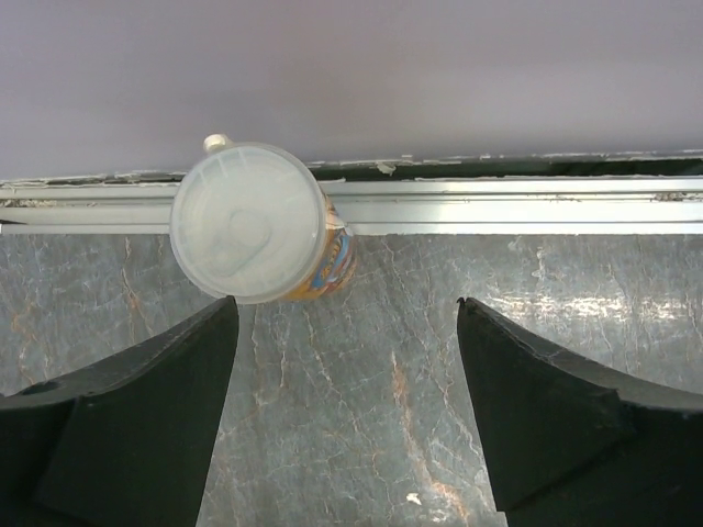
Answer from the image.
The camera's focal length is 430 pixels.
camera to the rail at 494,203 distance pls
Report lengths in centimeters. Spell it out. thirty-five centimetres
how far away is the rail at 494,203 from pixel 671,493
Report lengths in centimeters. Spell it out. thirty-one centimetres
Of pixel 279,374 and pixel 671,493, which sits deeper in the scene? pixel 279,374
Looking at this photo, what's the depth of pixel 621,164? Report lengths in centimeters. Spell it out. thirty-five centimetres
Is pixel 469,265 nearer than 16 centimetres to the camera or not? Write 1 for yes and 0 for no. 0
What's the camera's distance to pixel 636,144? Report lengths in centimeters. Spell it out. thirty-three centimetres
